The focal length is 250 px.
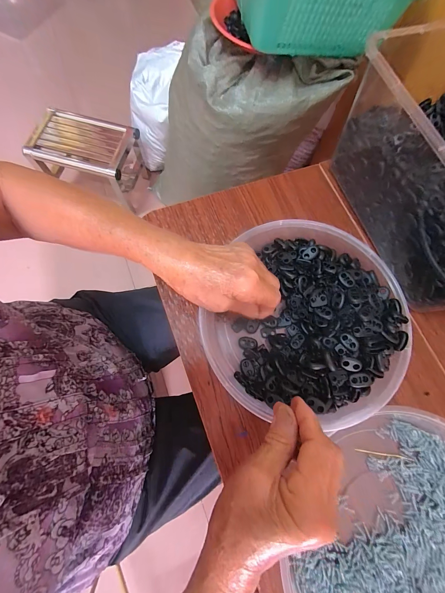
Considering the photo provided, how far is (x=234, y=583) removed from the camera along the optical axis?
0.526ft

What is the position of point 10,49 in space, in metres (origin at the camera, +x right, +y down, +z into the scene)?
(-0.999, -1.165, 1.196)

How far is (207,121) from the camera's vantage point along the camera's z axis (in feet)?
1.670

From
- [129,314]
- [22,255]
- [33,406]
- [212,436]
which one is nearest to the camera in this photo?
[33,406]

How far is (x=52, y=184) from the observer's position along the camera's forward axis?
251 mm

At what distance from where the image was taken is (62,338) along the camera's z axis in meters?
0.298

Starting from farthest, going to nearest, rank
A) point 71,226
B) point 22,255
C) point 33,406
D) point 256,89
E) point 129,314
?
1. point 22,255
2. point 256,89
3. point 129,314
4. point 71,226
5. point 33,406

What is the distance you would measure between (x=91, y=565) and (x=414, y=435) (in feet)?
1.210

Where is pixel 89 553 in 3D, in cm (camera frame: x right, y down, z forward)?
(-13.6, 26.2, 25.9)

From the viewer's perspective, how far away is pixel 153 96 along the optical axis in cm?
76.6

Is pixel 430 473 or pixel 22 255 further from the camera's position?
pixel 22 255

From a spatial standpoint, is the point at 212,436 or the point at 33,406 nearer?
the point at 33,406

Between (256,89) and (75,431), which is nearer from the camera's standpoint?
(75,431)

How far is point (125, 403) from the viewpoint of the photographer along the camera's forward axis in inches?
11.77

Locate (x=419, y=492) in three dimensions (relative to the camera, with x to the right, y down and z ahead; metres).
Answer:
(0.202, 0.201, 0.260)

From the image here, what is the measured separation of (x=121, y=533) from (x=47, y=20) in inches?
76.88

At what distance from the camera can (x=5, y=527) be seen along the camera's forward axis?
0.526ft

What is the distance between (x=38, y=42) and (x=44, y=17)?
0.440 feet

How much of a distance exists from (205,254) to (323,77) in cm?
45.0

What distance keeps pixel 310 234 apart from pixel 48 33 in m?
1.723

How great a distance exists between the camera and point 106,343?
1.096 feet

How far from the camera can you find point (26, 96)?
4.471 feet

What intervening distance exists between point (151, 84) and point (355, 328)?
3.034 ft
